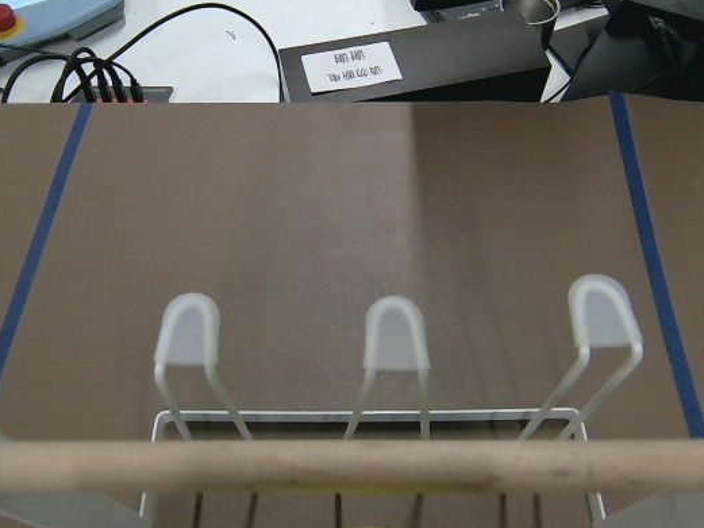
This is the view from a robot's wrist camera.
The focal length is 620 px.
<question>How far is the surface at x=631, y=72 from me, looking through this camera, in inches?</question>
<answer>Estimated at 22.5 in.</answer>
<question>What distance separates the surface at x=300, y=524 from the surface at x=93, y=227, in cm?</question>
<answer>About 23.8 cm apart.</answer>
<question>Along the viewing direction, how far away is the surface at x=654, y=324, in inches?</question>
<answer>Somewhere near 14.9 in.</answer>
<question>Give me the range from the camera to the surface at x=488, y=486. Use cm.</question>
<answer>16.7 cm.</answer>
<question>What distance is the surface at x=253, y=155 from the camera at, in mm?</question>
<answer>I'd estimate 445 mm.</answer>
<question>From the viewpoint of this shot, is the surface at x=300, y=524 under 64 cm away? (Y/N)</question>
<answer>Y</answer>
